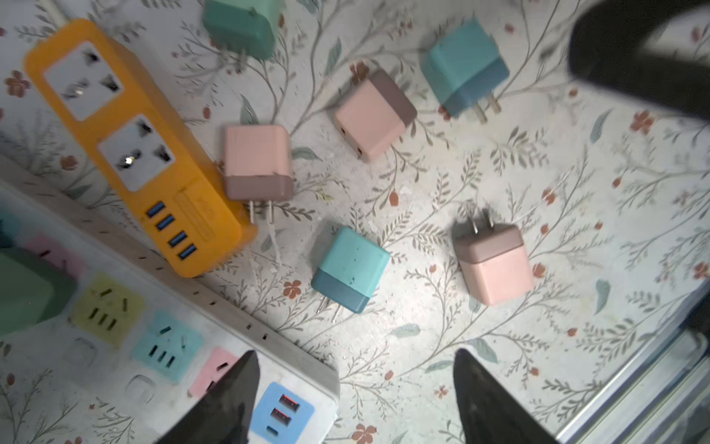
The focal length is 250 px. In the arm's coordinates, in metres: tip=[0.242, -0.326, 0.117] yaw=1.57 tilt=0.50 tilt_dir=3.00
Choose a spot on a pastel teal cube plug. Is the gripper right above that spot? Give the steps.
Pastel teal cube plug: at (346, 279)
Where the gripper would land: (346, 303)
Error right in the picture ≈ 0.000 m
Error up in the picture ≈ 0.015 m
Picture right, in the arm's axes = (cos(yaw), sin(yaw)) = (cos(1.57), sin(1.57)) = (0.001, 1.000)
Picture up, in the arm's axes = (-sin(yaw), cos(yaw)) = (-1.000, 0.001)
Move = error right · picture right + error up · picture up = 0.000 · (0.001, 1.000) + 0.015 · (-1.000, 0.001) = (-0.015, 0.000) m
Target = tip + move = (0.242, -0.326) + (-0.015, 0.000) = (0.227, -0.326) m
Distance to move = √((-0.015)² + 0.000²) = 0.015 m
Lined up (within 0.02 m)? 0.015 < 0.02, so yes
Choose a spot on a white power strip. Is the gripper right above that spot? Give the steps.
White power strip: at (100, 367)
Where the gripper would land: (346, 303)
Error right in the picture ≈ -0.156 m
Error up in the picture ≈ -0.034 m
Picture right, in the arm's axes = (cos(yaw), sin(yaw)) = (cos(1.57), sin(1.57)) = (0.001, 1.000)
Picture up, in the arm's axes = (-sin(yaw), cos(yaw)) = (-1.000, 0.001)
Move = error right · picture right + error up · picture up = -0.156 · (0.001, 1.000) + (-0.034) · (-1.000, 0.001) = (0.034, -0.156) m
Target = tip + move = (0.242, -0.326) + (0.034, -0.156) = (0.276, -0.482) m
Distance to move = √(0.034² + (-0.156)²) = 0.160 m
Lined up (within 0.02 m)? 0.160 ≥ 0.02, so no
